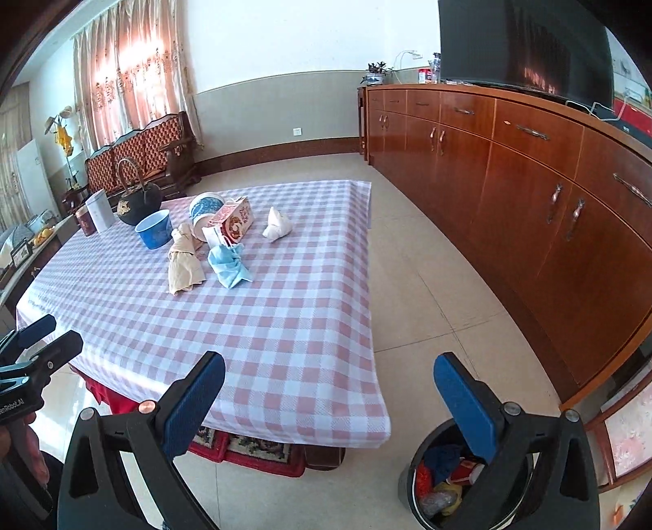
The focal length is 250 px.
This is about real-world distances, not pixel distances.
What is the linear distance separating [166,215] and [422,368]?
0.773m

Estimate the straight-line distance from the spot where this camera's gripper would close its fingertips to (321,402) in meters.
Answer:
0.087

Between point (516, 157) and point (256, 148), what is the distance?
2489 millimetres

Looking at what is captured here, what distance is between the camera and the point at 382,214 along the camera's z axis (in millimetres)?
1378

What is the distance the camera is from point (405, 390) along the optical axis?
62.7 cm

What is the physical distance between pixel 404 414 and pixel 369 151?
2138mm

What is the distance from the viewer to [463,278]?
0.944 m

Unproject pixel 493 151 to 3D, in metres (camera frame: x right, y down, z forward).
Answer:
(0.597, -0.472, 0.676)

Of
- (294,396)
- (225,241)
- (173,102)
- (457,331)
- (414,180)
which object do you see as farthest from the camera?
(173,102)

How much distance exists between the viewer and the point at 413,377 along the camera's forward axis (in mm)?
654

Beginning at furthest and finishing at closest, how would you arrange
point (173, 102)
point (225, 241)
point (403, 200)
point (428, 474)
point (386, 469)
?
1. point (173, 102)
2. point (403, 200)
3. point (386, 469)
4. point (428, 474)
5. point (225, 241)

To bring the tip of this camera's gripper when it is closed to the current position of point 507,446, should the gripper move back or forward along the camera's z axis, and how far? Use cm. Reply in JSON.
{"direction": "back", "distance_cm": 8.3}

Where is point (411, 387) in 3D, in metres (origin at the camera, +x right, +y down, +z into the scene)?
(0.230, 0.299, 0.630)

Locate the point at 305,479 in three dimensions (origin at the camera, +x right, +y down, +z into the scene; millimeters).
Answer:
(-57, 475, 459)

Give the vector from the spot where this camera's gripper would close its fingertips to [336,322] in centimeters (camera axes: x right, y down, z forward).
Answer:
(0.7, 0.6, 12.4)

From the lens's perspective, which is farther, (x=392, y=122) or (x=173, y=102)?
(x=173, y=102)

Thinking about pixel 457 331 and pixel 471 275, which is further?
pixel 471 275

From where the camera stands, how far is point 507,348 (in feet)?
2.209

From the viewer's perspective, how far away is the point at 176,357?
0.225 metres

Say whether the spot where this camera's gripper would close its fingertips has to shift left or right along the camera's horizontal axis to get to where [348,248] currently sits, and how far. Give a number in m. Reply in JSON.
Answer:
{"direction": "right", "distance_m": 0.026}

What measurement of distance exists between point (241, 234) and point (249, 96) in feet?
8.109

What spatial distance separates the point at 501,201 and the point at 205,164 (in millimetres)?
2788

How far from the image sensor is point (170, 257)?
1.065 ft

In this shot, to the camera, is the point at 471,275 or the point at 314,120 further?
the point at 314,120

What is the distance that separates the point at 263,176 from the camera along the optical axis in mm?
2089

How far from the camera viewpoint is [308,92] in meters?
2.018

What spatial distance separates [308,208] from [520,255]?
728 millimetres
